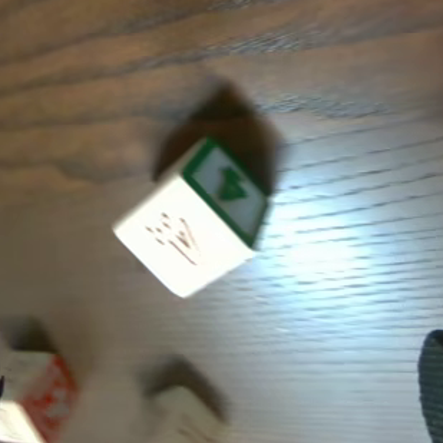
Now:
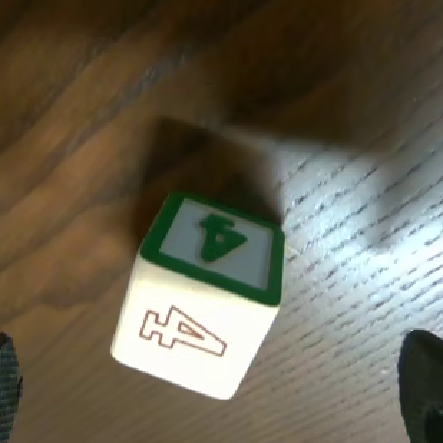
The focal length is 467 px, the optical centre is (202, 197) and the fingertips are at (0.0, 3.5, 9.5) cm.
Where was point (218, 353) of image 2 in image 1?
[193, 262]
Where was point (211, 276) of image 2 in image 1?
[219, 211]
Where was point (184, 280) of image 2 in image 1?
[202, 204]
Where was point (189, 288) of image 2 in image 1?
[202, 212]
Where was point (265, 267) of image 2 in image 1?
[253, 221]
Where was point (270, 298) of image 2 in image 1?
[250, 243]
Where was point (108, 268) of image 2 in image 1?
[125, 165]
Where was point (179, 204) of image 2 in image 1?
[211, 149]
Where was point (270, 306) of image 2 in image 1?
[249, 248]
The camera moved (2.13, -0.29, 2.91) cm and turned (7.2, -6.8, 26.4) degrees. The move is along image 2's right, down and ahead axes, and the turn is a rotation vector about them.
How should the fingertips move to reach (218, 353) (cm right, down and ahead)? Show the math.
Same point in image 1: (193, 262)
Lens distortion: small
Without the rotation = (193, 262) rotated by (-7.2, 6.8, -26.4) degrees = (292, 306)
Parallax in x = 292 − 218 = 74 px
Pixels from centre = 292 − 202 = 90 px
Depth = (focal length × move right − pixels from centre × move ahead) / parallax = (467 × 2.13 − 90 × 2.91) / 74 = (994.71 − 261.9) / 74 = 732.81 / 74 = 9.9 cm
Right of the camera = (x − centre x) × depth / focal length = (218 − 202) × 9.9 / 467 = 0.3 cm
Down from the camera = (y − centre y) × depth / focal length = (353 − 197) × 9.9 / 467 = 3.3 cm
From the fingertips = (right, down, depth) − fingertips = (0.3, 3.3, 9.9) − (0.0, 3.5, 9.5) = (0.3, -0.2, 0.4) cm
Would the fingertips close on that exact spot? yes
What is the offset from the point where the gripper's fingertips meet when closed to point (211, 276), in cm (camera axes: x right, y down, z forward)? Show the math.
Same point in image 1: (219, 211)
Lens distortion: small
Without the rotation = (219, 211) rotated by (-7.2, 6.8, -26.4) degrees = (292, 247)
Parallax in x = 292 − 211 = 81 px
Pixels from centre = 292 − 202 = 90 px
Depth = (focal length × move right − pixels from centre × move ahead) / parallax = (467 × 2.13 − 90 × 2.91) / 81 = (994.71 − 261.9) / 81 = 732.81 / 81 = 9.0 cm
Right of the camera = (x − centre x) × depth / focal length = (211 − 202) × 9.0 / 467 = 0.2 cm
Down from the camera = (y − centre y) × depth / focal length = (276 − 197) × 9.0 / 467 = 1.5 cm
From the fingertips = (right, down, depth) − fingertips = (0.2, 1.5, 9.0) − (0.0, 3.5, 9.5) = (0.2, -2.0, -0.5) cm
Would the fingertips close on that exact spot? no
